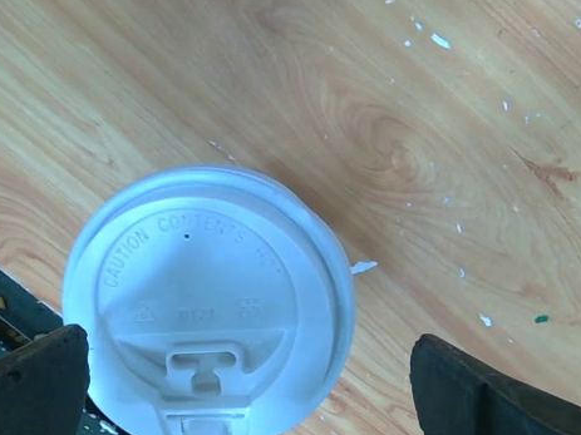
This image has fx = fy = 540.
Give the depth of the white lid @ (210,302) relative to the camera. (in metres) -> 0.152m.
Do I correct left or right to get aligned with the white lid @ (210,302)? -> Left.
